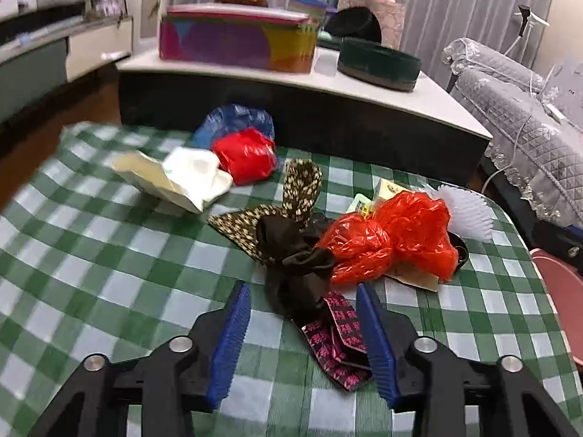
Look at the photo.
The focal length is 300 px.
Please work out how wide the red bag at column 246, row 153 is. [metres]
0.067 m.

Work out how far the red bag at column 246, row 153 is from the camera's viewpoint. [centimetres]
33.7 cm.

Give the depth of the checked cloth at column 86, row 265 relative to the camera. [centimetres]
21.4 cm.

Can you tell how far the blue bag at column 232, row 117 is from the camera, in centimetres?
35.9 cm.

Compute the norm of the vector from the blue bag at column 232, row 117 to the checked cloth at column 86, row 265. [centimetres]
24.5 cm.

